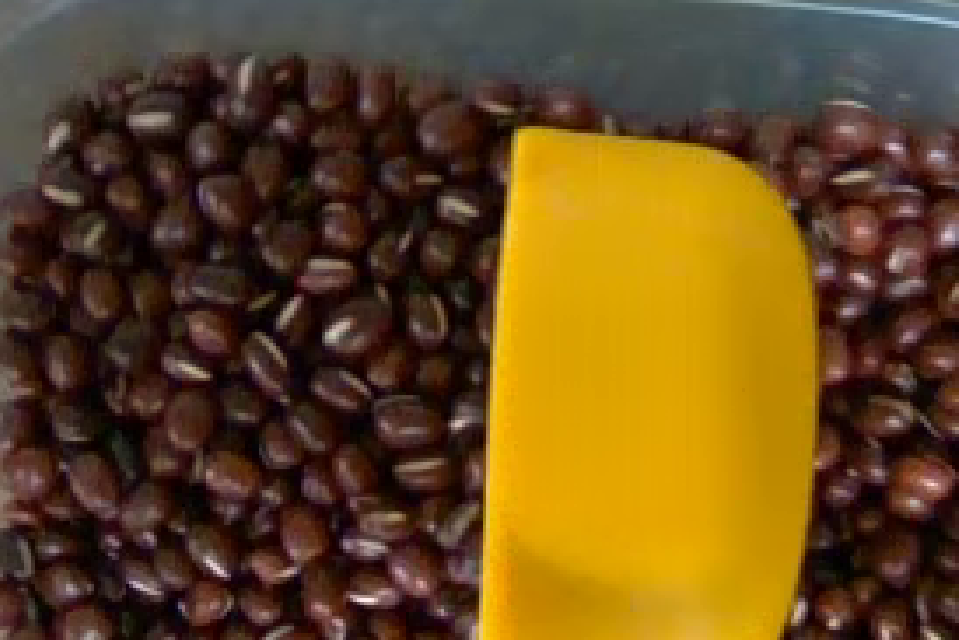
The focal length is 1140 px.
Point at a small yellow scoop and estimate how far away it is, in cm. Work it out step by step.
Pixel: (652, 295)
Edge pixels: (489, 491), (807, 508)
Size in pixels = √((807 − 489)² + (508 − 491)²) = 318 px
Real size ≈ 3.0 cm
Depth = focal length × real size ÷ size in pixels = 1140 × 3.0 ÷ 318 = 10.8 cm
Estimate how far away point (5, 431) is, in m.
0.146
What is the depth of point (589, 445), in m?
0.098
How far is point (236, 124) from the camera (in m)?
0.144
